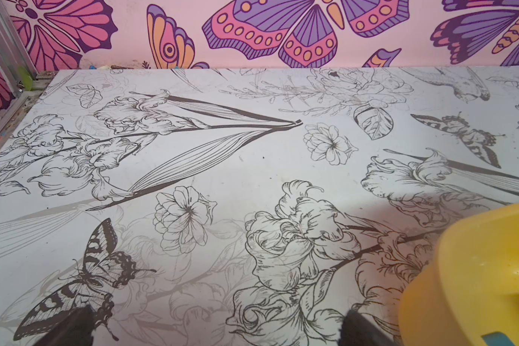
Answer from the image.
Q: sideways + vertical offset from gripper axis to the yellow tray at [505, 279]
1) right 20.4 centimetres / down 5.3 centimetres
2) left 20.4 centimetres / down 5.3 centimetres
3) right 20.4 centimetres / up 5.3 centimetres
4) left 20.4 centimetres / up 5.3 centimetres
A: 1)
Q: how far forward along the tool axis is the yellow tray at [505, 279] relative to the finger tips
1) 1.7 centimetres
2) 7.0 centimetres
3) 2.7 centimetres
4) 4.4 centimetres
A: 2)
